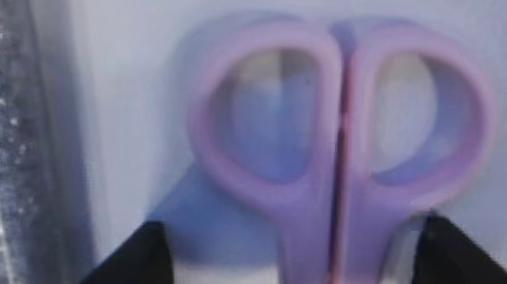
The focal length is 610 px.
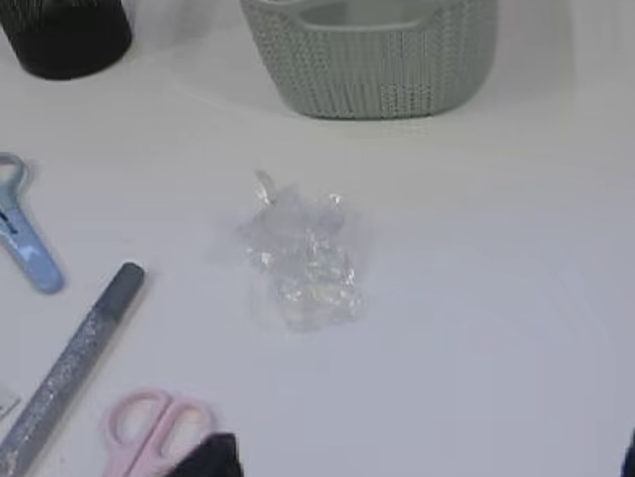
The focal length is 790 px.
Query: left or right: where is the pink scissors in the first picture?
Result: Right.
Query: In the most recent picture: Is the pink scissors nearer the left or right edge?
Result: Left.
